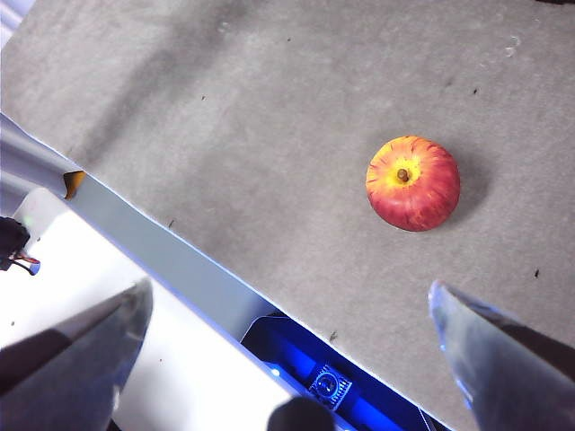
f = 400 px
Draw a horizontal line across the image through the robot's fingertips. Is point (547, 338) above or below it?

below

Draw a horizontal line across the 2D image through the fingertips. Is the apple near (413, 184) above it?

yes

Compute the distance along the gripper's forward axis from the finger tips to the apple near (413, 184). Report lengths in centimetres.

16.6 cm

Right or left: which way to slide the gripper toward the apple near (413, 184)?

right

